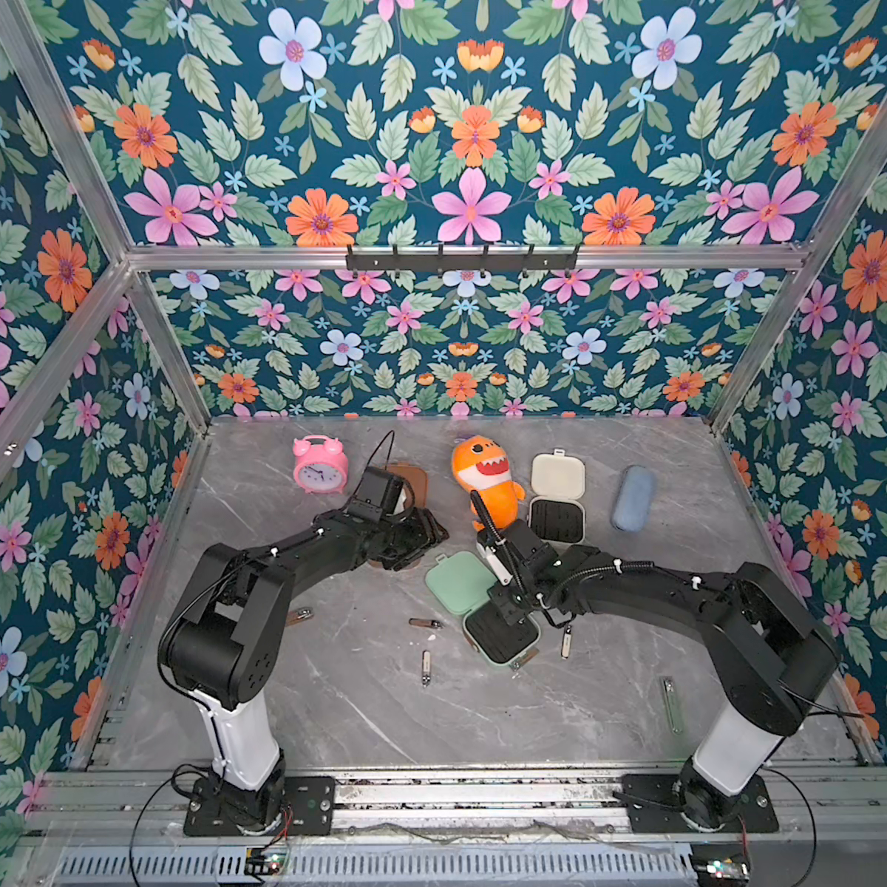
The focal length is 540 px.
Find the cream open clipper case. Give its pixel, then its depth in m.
(557, 478), 1.113 m
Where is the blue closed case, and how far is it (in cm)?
(636, 487), 108.8 cm
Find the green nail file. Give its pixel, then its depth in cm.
(671, 699), 83.7 cm
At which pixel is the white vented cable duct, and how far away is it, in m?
(75, 866), 0.714 m
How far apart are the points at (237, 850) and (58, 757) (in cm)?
32.4
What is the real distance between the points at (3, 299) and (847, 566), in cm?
132.9
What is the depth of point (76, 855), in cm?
72.3
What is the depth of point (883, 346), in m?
0.823
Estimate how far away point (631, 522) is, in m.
1.033
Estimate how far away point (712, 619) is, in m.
0.484
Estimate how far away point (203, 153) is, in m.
0.827
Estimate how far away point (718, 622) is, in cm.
47.8
